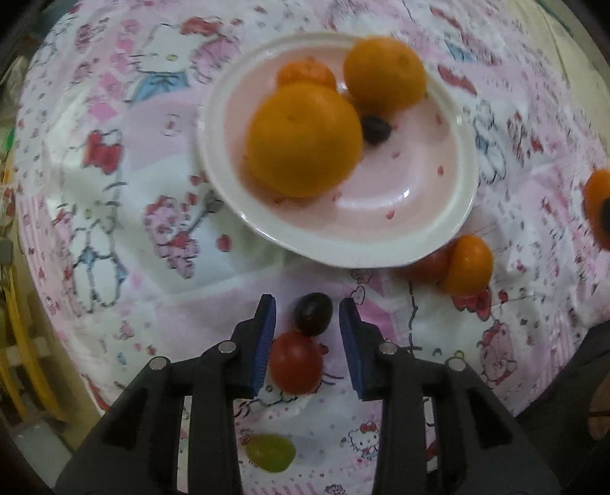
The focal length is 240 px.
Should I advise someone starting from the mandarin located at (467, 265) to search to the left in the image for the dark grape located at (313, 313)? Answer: yes
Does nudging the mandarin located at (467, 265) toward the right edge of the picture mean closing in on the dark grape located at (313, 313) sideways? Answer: no
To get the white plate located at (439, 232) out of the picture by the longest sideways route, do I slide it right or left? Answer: left
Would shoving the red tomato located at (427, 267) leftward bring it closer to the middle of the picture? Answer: yes
